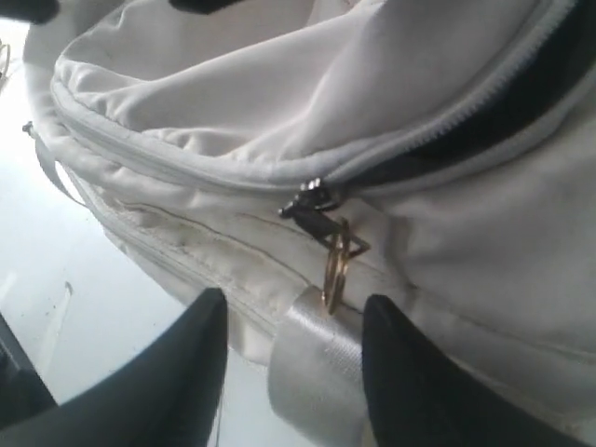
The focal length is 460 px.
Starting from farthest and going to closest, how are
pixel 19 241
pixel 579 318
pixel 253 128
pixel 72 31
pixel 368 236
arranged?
pixel 19 241 > pixel 72 31 > pixel 253 128 > pixel 368 236 > pixel 579 318

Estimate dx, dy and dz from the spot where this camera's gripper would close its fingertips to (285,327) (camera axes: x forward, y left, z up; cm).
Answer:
(3.6, 0.3, -1.0)

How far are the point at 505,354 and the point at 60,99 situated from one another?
240 mm

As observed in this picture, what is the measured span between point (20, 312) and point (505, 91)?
50.2 centimetres

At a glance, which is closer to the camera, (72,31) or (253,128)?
(253,128)

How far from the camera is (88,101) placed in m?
0.225

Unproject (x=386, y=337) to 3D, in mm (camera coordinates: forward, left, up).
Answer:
(96, -19, -28)

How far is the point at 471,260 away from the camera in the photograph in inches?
5.01

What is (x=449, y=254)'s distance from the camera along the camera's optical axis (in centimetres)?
13.0

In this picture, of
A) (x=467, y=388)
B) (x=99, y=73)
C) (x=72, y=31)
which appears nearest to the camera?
(x=467, y=388)

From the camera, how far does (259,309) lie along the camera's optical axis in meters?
0.174

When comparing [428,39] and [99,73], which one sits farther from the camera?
[99,73]

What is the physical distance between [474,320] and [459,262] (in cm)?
1.6

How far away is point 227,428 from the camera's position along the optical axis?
0.985ft

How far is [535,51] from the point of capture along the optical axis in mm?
111

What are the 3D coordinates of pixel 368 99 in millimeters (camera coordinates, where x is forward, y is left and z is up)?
(123, -19, 28)

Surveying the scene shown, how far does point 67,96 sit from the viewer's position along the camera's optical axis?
0.244m

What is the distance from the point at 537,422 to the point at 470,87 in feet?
0.253

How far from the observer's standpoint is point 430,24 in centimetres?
12.0

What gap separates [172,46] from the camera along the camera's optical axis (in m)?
0.303

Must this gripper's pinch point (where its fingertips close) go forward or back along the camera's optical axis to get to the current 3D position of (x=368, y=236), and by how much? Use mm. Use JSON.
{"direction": "forward", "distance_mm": 28}

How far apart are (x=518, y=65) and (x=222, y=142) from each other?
0.105 metres

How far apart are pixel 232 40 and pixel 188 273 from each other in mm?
185

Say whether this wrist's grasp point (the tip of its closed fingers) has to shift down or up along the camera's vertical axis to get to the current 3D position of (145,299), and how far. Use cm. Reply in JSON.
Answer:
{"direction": "down", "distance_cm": 4.8}

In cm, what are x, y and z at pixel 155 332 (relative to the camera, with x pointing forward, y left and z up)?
(36.5, 11.1, -10.1)

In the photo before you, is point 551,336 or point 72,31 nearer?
point 551,336

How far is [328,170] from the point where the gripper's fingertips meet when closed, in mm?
43
